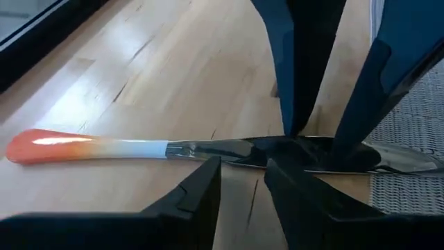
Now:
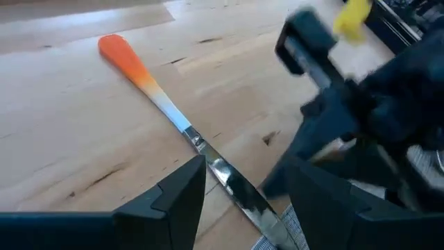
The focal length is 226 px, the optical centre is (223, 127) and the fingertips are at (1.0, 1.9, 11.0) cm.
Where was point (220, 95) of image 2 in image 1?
[187, 91]
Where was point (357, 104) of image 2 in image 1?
out of view
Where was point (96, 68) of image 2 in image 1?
[29, 179]
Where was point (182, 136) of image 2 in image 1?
[169, 160]
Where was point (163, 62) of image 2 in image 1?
[102, 110]
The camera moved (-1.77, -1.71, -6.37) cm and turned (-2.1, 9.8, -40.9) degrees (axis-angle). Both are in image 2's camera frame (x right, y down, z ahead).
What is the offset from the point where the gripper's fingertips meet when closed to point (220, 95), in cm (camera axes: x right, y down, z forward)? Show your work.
Match in image 1: (187, 91)
Lens distortion: small
Without the rotation = (187, 91) rotated by (2.1, -9.8, 40.9) degrees = (186, 53)
Shift in y = 53 - 95 = -42 px
Pixels from centre = 53 - 127 = -74 px
Depth = (focal length * move down - pixels from centre * move ahead) / shift = (226 * (-1.71) - (-74) * (-6.37)) / (-42) = (-386.46 - 471.38) / (-42) = -857.84 / (-42) = 20.4 cm
Right of the camera = (x - centre x) * depth / focal length = (220 - 223) * 20.4 / 226 = -0.3 cm
Down from the camera = (y - centre y) * depth / focal length = (95 - 127) * 20.4 / 226 = -2.9 cm
Offset = (right, down, depth) - fingertips = (-0.3, -2.9, 20.4) - (1.0, 1.9, 11.0) = (-1.3, -4.8, 9.4) cm
Is that point where the fingertips would close? no
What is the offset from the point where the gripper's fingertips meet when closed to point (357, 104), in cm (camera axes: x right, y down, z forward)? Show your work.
Match in image 1: out of view, so can't triangulate
Depth ≈ 14.2 cm
Right of the camera = (x - centre x) * depth / focal length = (357 - 223) * 14.2 / 226 = 8.4 cm
Down from the camera = (y - centre y) * depth / focal length = (104 - 127) * 14.2 / 226 = -1.4 cm
Offset = (right, down, depth) - fingertips = (8.4, -1.4, 14.2) - (1.0, 1.9, 11.0) = (7.4, -3.3, 3.2) cm
Is that point where the fingertips would close? no
